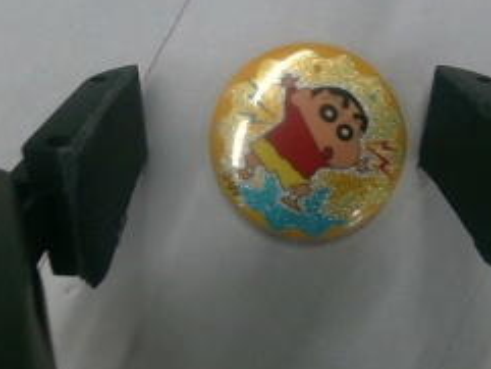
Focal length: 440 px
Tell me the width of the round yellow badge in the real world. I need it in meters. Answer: 0.044 m
